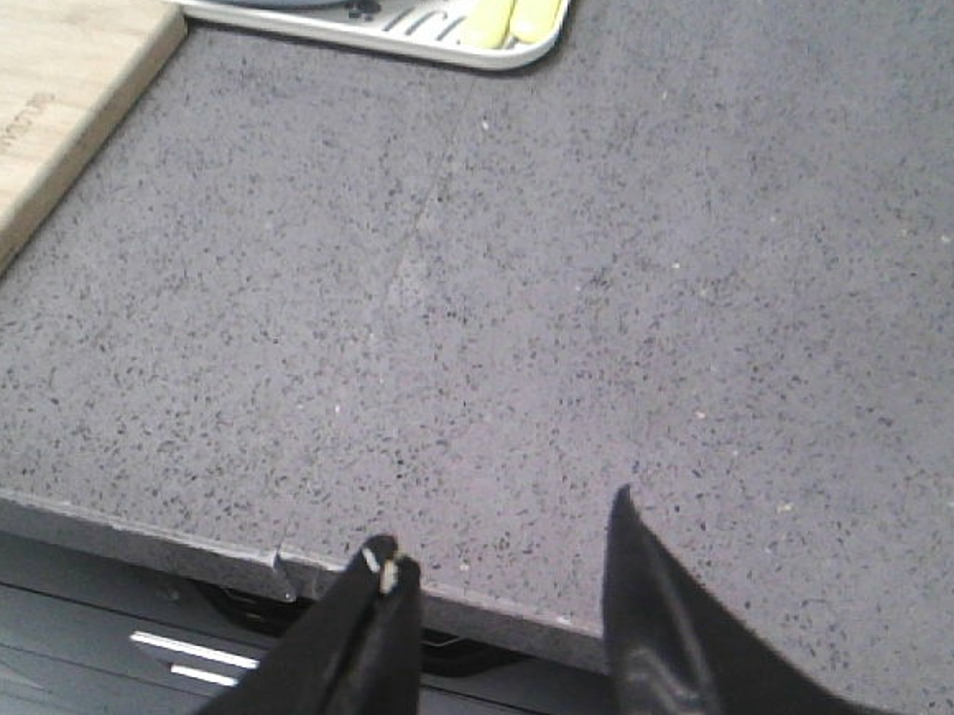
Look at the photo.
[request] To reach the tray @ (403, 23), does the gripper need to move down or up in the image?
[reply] Up
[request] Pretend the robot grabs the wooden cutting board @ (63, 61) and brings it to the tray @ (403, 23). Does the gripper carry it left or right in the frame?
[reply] Right
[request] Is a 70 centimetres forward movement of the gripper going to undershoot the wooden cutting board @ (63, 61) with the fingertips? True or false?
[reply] False
